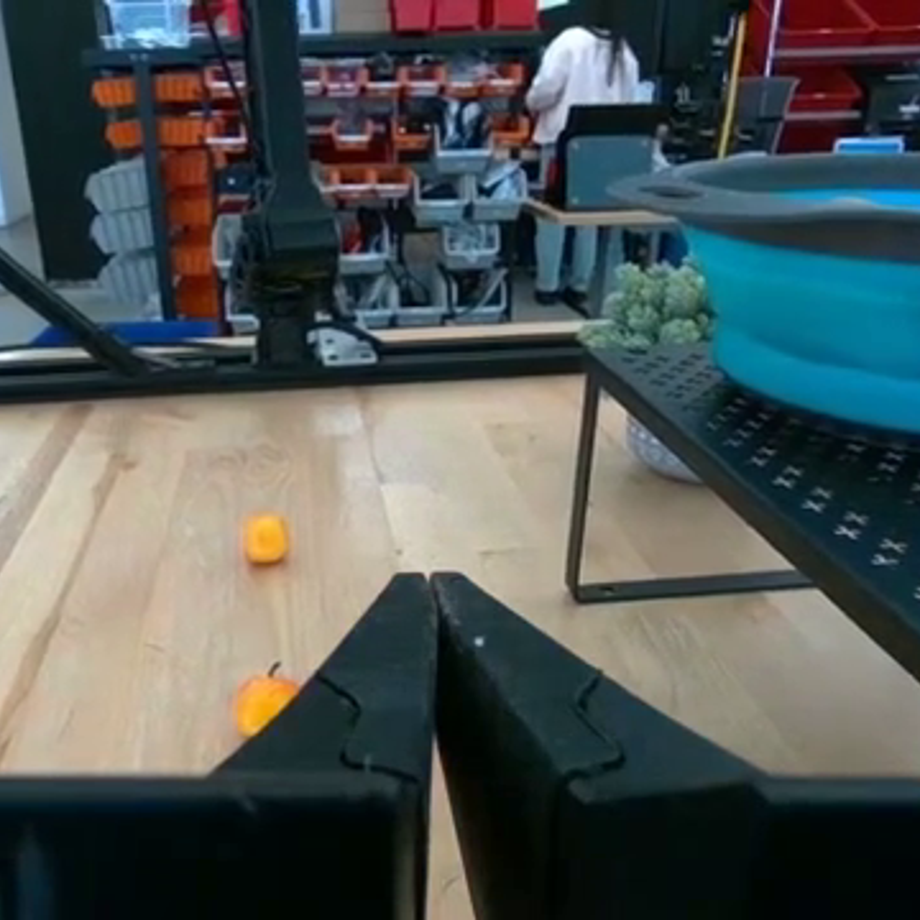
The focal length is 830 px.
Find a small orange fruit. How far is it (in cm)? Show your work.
Location: (269, 686)
Opposite edges: (236, 722), (281, 677)
Size in pixels = sqrt((281 - 236)^2 + (722 - 677)^2) = 64 px
Real size: about 2.7 cm
Distance from the camera = focal length * real size / size in pixels = 830 * 2.7 / 64 = 35.0 cm
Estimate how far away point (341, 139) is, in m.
2.368
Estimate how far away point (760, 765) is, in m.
0.335
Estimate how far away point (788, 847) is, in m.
0.035
